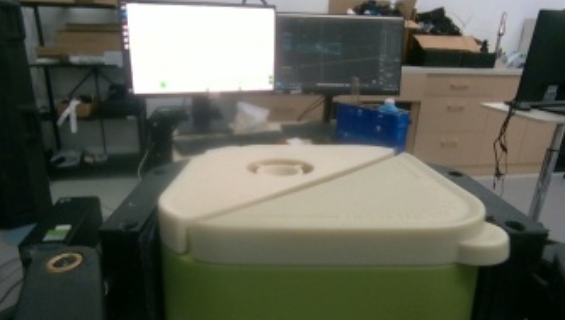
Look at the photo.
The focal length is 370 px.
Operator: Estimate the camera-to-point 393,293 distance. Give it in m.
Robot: 0.07 meters or so.
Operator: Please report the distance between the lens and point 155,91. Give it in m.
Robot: The camera is 1.42 meters from point 155,91.
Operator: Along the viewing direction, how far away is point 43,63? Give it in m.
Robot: Its depth is about 2.39 meters.
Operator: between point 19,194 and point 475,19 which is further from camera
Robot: Probably point 475,19.
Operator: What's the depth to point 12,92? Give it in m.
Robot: That's 1.80 meters.
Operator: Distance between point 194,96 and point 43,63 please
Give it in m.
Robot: Around 1.59 meters, point to point.
